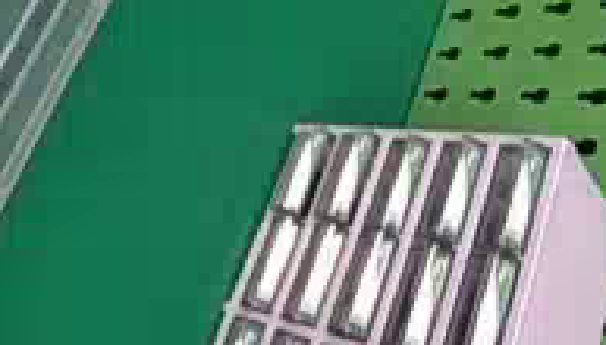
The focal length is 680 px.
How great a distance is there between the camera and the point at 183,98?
1.619ft

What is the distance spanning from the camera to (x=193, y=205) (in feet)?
1.671

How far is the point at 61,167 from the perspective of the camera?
1.377ft

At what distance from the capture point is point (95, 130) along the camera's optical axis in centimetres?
43.7

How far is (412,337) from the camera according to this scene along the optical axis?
1.456 ft

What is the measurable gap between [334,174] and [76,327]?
22.3 cm

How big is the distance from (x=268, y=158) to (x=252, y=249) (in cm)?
7.7

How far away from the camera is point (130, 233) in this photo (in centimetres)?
46.6

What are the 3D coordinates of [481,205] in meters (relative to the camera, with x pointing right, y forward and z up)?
(0.114, 0.462, -0.021)

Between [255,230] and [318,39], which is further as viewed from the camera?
[318,39]

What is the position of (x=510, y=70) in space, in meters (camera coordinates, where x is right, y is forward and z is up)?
(0.199, 0.686, 0.101)

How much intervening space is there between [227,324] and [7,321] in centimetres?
18.2

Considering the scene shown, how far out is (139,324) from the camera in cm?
47.9

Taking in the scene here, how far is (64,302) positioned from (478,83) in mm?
458

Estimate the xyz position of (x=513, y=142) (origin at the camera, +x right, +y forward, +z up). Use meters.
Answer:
(0.138, 0.472, 0.021)

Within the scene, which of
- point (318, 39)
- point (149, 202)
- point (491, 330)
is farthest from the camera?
point (318, 39)

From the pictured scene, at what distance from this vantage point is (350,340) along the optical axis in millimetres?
472

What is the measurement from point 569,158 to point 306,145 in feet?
0.627

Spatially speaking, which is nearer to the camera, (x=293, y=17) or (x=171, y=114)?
(x=171, y=114)

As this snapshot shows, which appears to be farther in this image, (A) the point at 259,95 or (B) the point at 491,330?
(A) the point at 259,95

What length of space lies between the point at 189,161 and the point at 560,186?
252 millimetres

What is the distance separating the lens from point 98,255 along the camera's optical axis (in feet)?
1.467

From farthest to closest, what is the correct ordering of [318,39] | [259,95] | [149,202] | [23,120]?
1. [318,39]
2. [259,95]
3. [149,202]
4. [23,120]
